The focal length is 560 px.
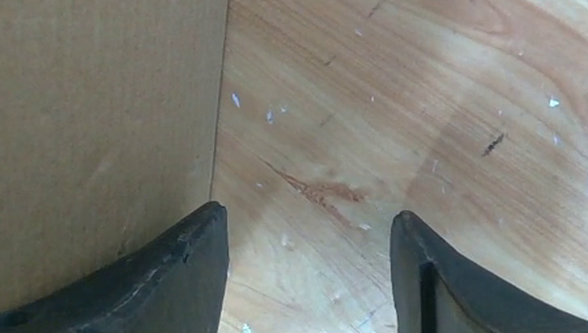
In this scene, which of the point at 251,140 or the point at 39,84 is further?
the point at 251,140

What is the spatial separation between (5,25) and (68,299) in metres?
0.041

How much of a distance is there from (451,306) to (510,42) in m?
0.073

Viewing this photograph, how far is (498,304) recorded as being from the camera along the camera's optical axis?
80 millimetres

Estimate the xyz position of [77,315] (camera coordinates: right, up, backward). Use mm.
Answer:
(-30, -20, -80)

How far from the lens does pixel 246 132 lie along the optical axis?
0.160 m

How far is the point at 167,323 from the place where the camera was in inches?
3.80

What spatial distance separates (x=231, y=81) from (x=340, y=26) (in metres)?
0.035

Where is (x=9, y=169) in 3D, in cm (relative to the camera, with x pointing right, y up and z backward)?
(-4.2, 0.0, -8.6)

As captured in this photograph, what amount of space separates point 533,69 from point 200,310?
0.092 meters

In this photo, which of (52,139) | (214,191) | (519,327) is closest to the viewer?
(519,327)

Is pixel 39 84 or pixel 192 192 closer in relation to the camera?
pixel 39 84

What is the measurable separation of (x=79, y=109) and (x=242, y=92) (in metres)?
0.064

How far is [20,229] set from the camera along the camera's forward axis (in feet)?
0.295

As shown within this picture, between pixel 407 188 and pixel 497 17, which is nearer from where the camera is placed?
pixel 497 17

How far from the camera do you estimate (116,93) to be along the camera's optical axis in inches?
4.19

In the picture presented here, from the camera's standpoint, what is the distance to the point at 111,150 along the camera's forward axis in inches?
4.27

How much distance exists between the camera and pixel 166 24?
11.8 centimetres

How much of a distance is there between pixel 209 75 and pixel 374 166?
4.9 cm

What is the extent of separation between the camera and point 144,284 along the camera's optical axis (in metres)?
0.093

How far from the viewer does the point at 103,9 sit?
9.9cm

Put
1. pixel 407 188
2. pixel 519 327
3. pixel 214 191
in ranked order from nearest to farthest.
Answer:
pixel 519 327 < pixel 407 188 < pixel 214 191

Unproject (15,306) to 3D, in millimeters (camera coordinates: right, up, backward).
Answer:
(-44, -22, -92)
